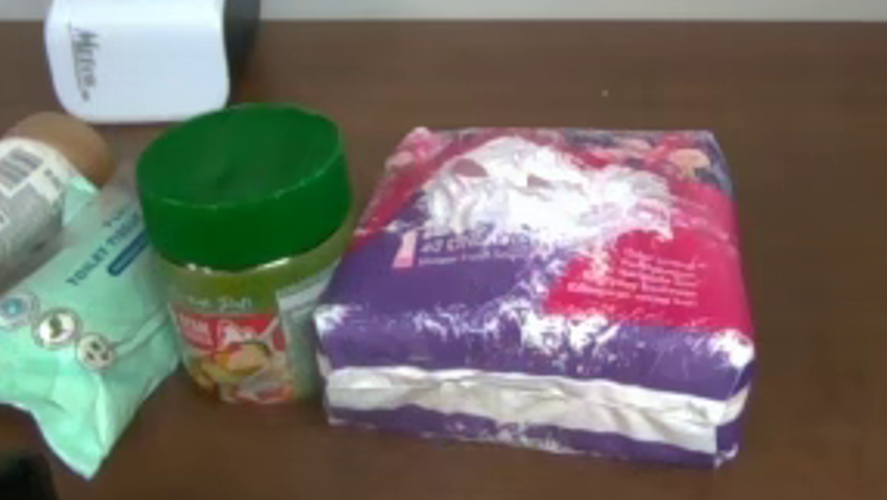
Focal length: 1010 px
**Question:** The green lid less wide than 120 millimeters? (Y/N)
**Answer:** Y

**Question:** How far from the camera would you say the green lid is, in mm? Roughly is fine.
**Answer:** 310 millimeters

